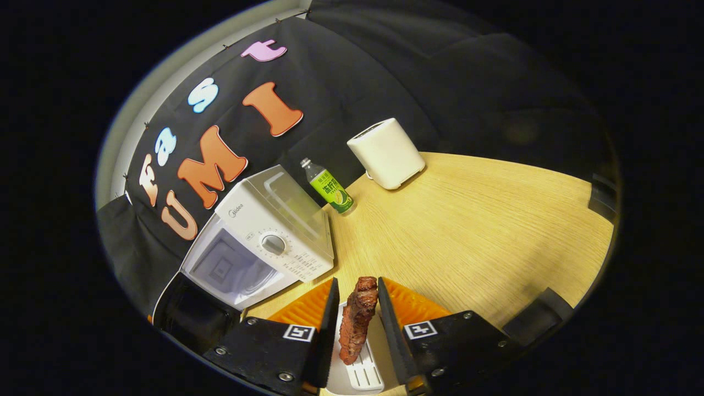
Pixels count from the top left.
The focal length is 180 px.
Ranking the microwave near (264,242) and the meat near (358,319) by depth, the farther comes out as the microwave.
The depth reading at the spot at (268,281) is 0.367 metres.
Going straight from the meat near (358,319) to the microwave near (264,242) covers 0.204 metres.
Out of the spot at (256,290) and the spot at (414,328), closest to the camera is the spot at (414,328).
